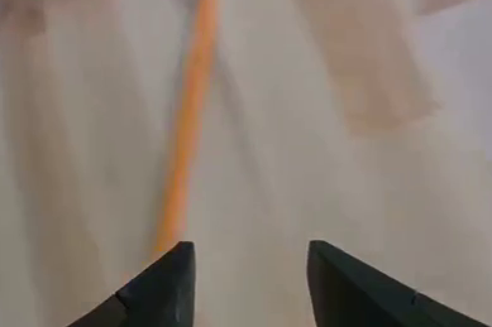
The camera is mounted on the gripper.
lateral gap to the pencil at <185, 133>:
left by 29 mm
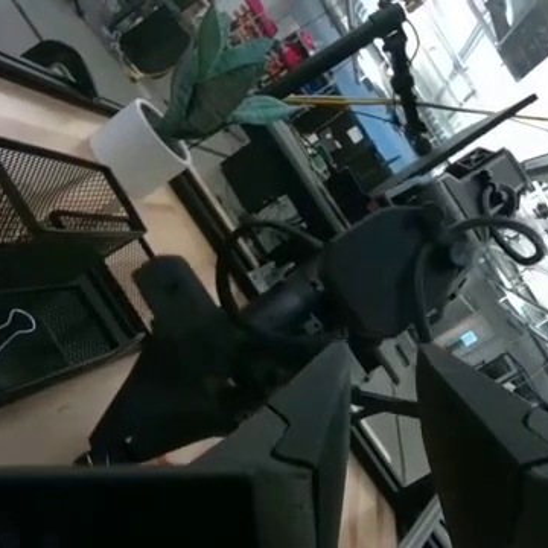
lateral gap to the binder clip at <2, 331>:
left by 209 mm
